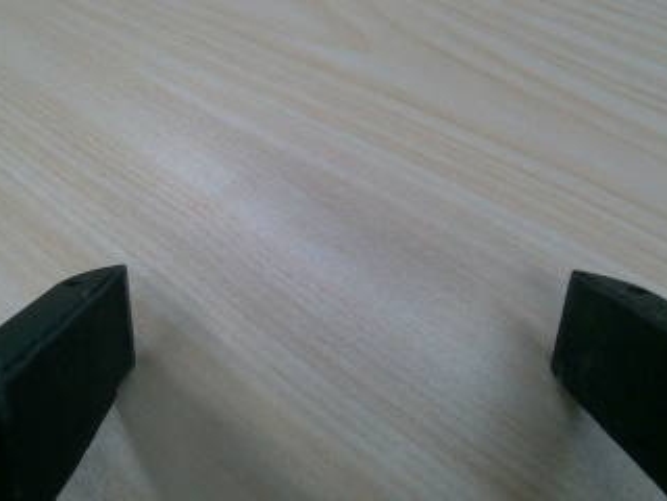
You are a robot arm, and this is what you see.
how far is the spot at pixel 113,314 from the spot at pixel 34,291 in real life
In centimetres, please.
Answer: 4.5 centimetres.
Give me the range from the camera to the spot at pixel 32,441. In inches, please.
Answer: 2.1 inches.
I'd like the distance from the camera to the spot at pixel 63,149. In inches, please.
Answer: 4.7 inches.
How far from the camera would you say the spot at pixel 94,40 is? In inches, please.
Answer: 5.5 inches.
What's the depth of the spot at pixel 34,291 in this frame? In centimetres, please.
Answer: 10.1 centimetres.
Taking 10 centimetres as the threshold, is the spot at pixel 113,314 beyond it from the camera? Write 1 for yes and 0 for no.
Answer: 0
